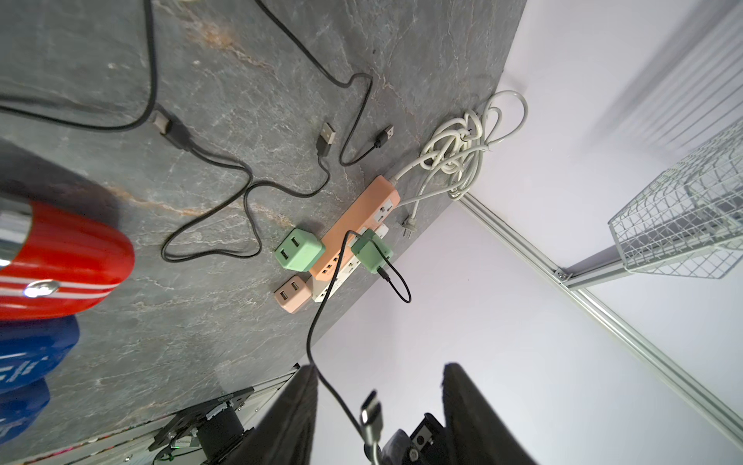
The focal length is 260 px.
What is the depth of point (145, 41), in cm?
11.9
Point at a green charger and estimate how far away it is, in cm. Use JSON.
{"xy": [365, 250], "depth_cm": 36.2}
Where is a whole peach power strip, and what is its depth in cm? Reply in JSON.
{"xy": [367, 212], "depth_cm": 35.1}
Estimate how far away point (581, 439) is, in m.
0.67
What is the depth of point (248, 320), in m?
0.36
